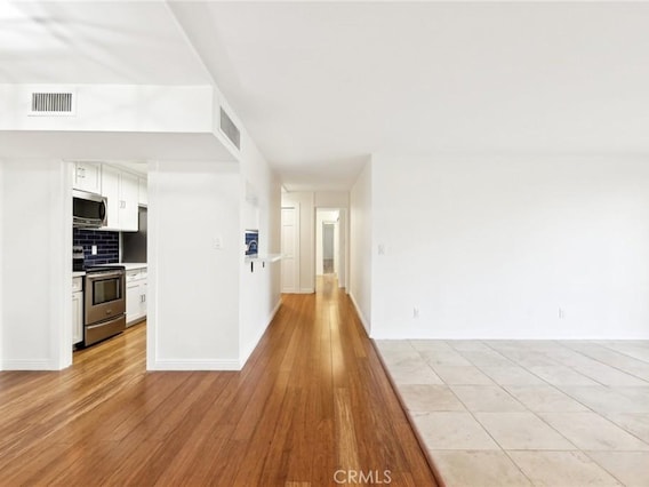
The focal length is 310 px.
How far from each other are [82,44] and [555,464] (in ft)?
11.8

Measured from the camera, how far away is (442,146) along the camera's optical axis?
388 centimetres

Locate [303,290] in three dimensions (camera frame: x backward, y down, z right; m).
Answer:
(-7.75, 1.17, -0.51)

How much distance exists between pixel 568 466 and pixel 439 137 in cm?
306

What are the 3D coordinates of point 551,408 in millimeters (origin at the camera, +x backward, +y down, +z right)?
(-2361, 1252, 1721)

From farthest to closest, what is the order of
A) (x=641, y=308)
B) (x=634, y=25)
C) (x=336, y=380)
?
(x=641, y=308) > (x=336, y=380) > (x=634, y=25)

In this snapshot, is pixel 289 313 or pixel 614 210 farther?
pixel 289 313

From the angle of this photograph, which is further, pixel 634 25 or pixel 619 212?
pixel 619 212

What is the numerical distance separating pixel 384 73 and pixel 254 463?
2.61 metres

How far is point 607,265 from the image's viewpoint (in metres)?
4.17

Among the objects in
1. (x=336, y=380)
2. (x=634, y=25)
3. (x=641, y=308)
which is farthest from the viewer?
(x=641, y=308)

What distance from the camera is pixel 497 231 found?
4.19m

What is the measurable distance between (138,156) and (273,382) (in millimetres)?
2426

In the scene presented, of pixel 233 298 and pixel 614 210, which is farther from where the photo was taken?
pixel 614 210

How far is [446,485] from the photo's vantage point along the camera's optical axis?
5.25 feet

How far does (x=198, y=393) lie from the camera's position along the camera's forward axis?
8.71ft

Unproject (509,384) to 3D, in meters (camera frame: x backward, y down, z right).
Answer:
(-2.78, 1.26, 1.64)

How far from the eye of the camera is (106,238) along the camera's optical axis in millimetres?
4891

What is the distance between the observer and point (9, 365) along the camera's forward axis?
3.16 metres

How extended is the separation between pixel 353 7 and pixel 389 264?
3093mm

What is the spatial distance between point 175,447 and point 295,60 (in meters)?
2.55

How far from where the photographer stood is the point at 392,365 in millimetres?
3222

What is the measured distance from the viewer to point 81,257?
3.91 metres
